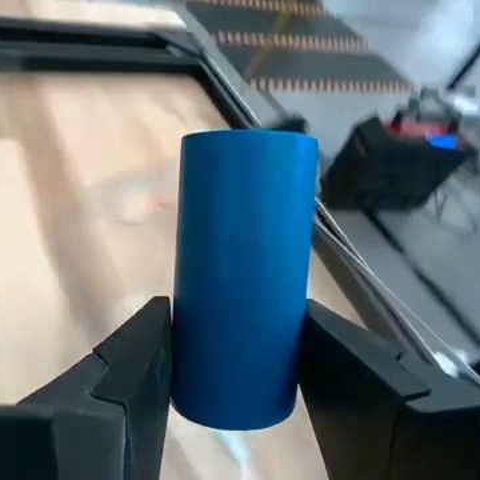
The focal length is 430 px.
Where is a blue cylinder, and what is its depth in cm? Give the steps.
Pixel: (247, 167)
Opposite edges: (231, 428), (251, 131)
Span in the image = √((251 − 231)² + (428 − 131)²) = 298 px
Actual span ≈ 6.2 cm
Depth = focal length × actual span ÷ span in the image = 430 × 6.2 ÷ 298 = 8.9 cm
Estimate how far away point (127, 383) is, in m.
0.065
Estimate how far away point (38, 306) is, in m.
0.284
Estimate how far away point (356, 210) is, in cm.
195.4
